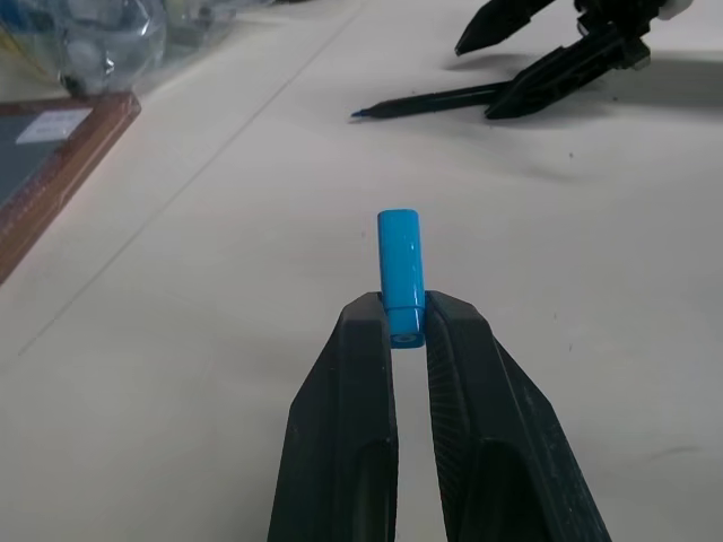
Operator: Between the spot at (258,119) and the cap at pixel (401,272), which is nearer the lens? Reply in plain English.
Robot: It's the cap at pixel (401,272).
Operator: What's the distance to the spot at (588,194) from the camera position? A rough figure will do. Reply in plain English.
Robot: Approximately 21 cm.
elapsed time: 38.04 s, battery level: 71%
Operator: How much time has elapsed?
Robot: The elapsed time is 38.04 s.
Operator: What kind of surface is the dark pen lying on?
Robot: A white tabletop
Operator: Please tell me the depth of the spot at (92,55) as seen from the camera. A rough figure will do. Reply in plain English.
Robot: I'd estimate 33 cm.
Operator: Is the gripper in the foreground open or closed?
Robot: The gripper is closed on a small object.
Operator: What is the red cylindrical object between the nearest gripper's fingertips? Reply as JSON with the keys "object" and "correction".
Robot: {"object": "a small cylindrical cap-like piece", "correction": "It is blue, not red."}
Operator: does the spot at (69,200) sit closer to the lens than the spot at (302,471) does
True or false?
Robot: False.
